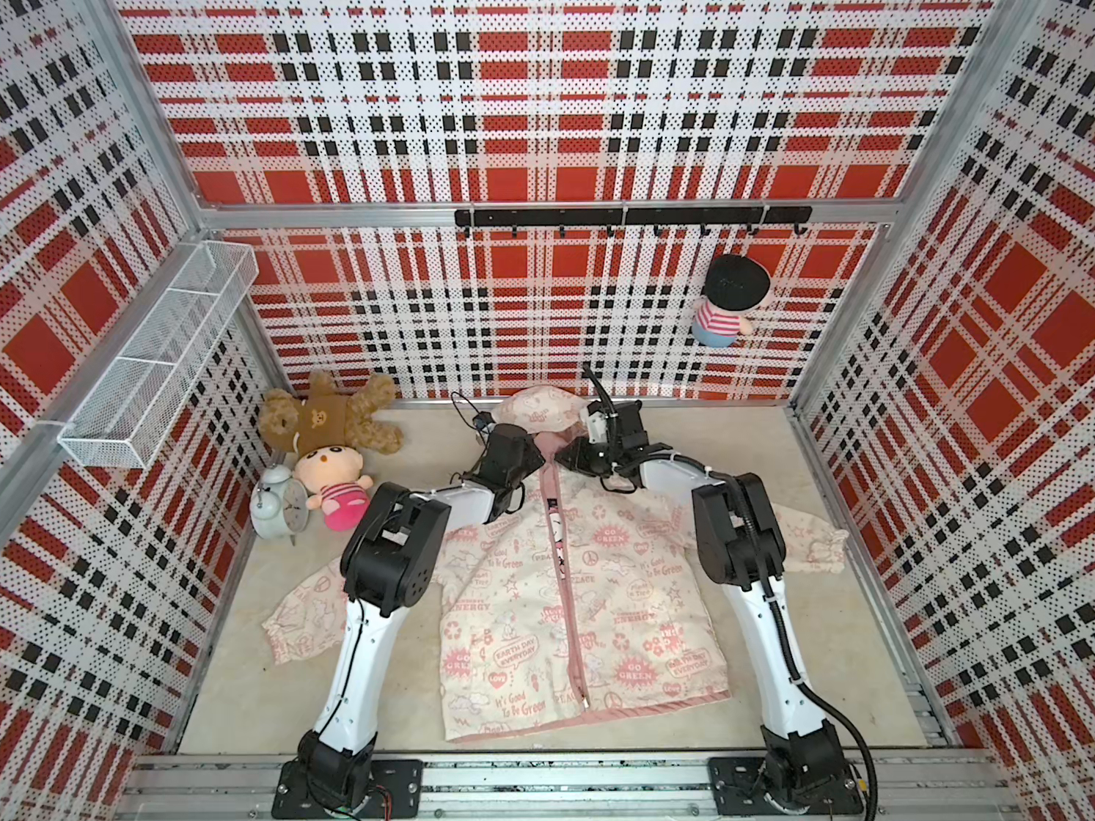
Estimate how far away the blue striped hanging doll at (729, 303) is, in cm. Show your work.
Edge pixels: (714, 349), (744, 257)
Real size ≈ 16.7 cm
Size in pixels = √((744 - 714)² + (349 - 257)²) = 97 px
Focal length ≈ 540 px
Distance = focal length · real size / size in pixels = 540 · 16.7 / 97 = 93.0 cm
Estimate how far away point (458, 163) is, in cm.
86.7
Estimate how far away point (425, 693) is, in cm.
83.8
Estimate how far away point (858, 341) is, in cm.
107.1
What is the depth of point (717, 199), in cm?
91.5
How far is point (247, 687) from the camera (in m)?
0.834
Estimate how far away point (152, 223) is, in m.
0.829
